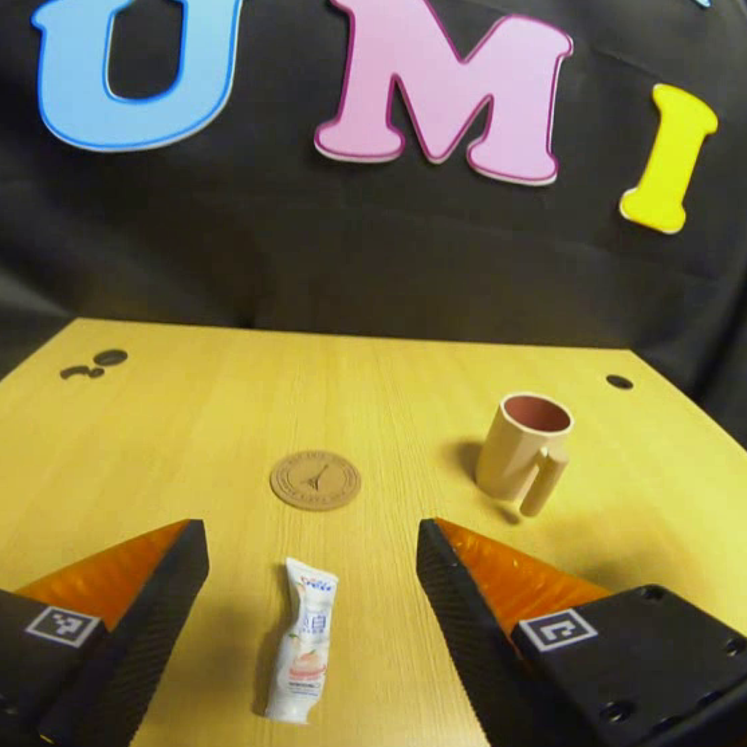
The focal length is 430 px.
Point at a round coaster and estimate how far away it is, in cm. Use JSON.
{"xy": [315, 480], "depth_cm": 40.2}
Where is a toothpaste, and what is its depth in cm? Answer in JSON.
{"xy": [301, 641], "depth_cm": 21.6}
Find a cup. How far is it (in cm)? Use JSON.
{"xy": [525, 451], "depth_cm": 35.5}
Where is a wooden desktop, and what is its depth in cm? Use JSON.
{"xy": [158, 435], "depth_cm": 43.7}
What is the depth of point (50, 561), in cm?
26.1
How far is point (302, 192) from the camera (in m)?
0.54
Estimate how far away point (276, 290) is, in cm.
63.9
